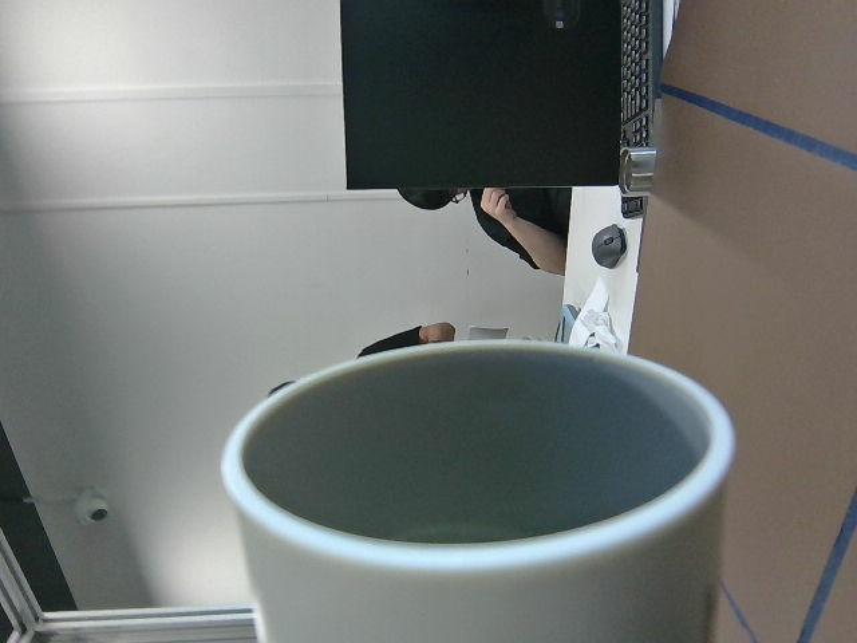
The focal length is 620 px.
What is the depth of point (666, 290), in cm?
67.6
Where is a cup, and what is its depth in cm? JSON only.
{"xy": [492, 489], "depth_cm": 15.1}
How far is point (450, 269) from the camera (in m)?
2.802
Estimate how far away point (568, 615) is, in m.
0.084
